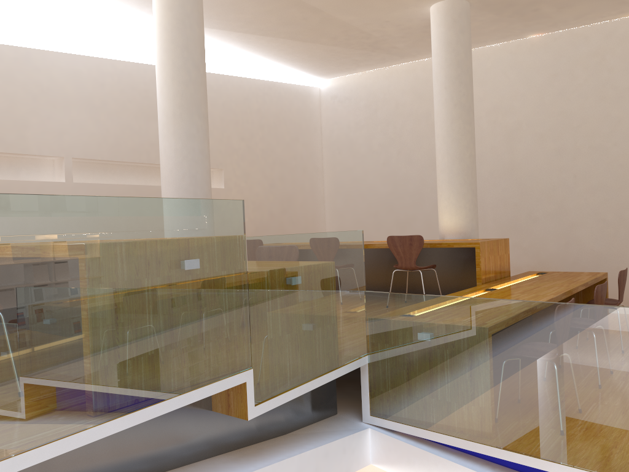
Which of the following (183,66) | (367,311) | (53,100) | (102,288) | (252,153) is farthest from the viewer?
(252,153)

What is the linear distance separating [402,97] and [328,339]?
5.90 meters

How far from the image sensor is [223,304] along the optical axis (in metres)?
2.33

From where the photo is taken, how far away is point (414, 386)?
3134 millimetres

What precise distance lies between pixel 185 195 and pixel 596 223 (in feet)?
16.1

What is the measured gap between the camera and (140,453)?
7.36ft

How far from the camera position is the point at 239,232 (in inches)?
95.7

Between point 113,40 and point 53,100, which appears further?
point 113,40

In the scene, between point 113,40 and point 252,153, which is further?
point 252,153

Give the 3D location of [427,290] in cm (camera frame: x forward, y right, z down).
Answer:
(602, 125, 60)

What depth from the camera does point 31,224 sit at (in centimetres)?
165

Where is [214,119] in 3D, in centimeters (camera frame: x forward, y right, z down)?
(727, -133, -155)

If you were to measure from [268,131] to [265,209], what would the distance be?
1.16 m

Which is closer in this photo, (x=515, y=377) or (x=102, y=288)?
(x=102, y=288)

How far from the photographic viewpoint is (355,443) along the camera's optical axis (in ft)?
10.4

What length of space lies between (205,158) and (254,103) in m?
3.42

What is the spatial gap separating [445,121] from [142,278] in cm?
460

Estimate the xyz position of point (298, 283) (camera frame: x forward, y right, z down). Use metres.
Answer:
(2.79, -0.08, 0.24)

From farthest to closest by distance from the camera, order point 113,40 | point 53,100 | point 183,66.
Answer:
point 113,40, point 53,100, point 183,66

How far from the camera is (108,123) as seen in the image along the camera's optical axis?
6.05m

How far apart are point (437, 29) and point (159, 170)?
3680 mm

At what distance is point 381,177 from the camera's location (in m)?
8.43

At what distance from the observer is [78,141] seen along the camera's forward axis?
5778mm
